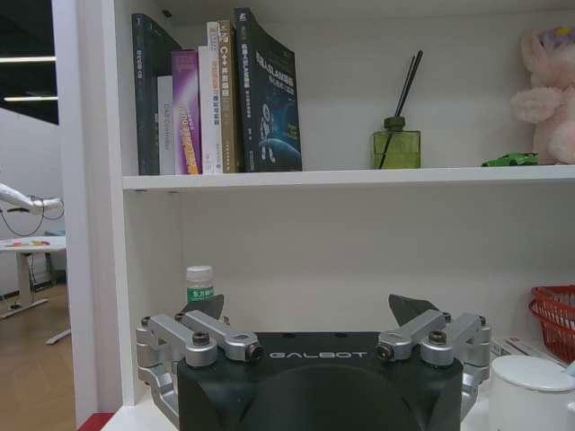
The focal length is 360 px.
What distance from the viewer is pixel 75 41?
2.412ft

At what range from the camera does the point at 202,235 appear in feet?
2.447

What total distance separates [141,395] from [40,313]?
3645 mm

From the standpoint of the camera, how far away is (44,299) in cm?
389.5

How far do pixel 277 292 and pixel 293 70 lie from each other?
45.2 cm

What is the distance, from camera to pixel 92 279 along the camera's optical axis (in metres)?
0.768

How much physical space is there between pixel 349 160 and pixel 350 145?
3.1 centimetres

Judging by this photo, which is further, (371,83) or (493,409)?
(371,83)

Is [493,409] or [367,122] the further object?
[367,122]

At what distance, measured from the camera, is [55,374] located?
2.196 metres

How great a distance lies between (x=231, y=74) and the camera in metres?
0.532

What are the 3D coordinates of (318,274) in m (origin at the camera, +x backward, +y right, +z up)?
(-0.739, 0.062, -0.110)

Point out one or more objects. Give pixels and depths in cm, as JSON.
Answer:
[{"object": "reed diffuser", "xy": [395, 145], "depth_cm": 67.9}]

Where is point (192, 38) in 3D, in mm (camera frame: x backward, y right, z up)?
(-723, -198, 379)

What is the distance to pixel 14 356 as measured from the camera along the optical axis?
2471 millimetres

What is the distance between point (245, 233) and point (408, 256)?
34.0cm

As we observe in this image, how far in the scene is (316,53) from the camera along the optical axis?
0.710 meters

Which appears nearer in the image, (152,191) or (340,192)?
(152,191)
